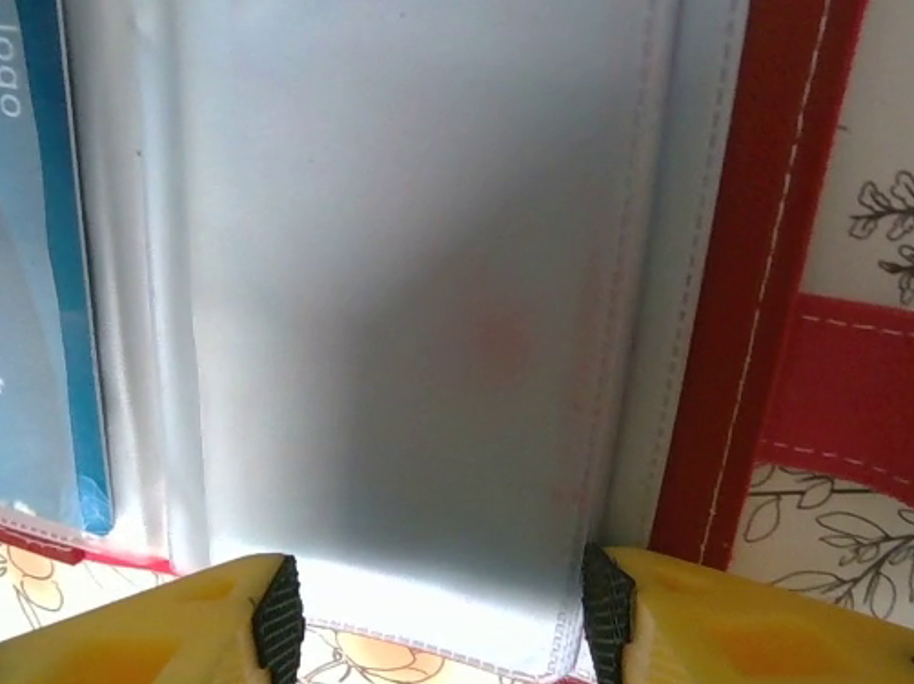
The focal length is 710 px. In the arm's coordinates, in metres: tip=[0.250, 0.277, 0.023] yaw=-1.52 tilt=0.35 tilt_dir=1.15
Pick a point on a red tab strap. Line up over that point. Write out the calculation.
Red tab strap: pixel (887, 386)
Where the gripper would land: (455, 562)
Error right in the picture ≈ 0.050 m
Error up in the picture ≈ 0.029 m
Picture right, in the arm's axes = (cos(yaw), sin(yaw)) = (cos(-1.52), sin(-1.52)) = (0.051, -0.999)
Picture up, in the arm's axes = (-sin(yaw), cos(yaw)) = (0.999, 0.051)
Move = error right * picture right + error up * picture up = 0.050 * (0.051, -0.999) + 0.029 * (0.999, 0.051) = (0.032, -0.048) m
Target = tip + move = (0.250, 0.277) + (0.032, -0.048) = (0.282, 0.229) m
Length of the move = sqrt(0.032^2 + (-0.048)^2) = 0.058 m
Lined up before the move (within 0.02 m)? 0.058 >= 0.02, so no
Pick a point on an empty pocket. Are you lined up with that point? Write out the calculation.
Empty pocket: pixel (396, 241)
Where the gripper would land: (455, 562)
Error right in the picture ≈ -0.007 m
Error up in the picture ≈ 0.045 m
Picture right, in the arm's axes = (cos(yaw), sin(yaw)) = (cos(-1.52), sin(-1.52)) = (0.051, -0.999)
Picture up, in the arm's axes = (-sin(yaw), cos(yaw)) = (0.999, 0.051)
Move = error right * picture right + error up * picture up = -0.007 * (0.051, -0.999) + 0.045 * (0.999, 0.051) = (0.045, 0.009) m
Target = tip + move = (0.250, 0.277) + (0.045, 0.009) = (0.295, 0.286) m
Length of the move = sqrt(0.045^2 + 0.009^2) = 0.046 m
Lined up (within 0.02 m)? 0.046 >= 0.02, so no
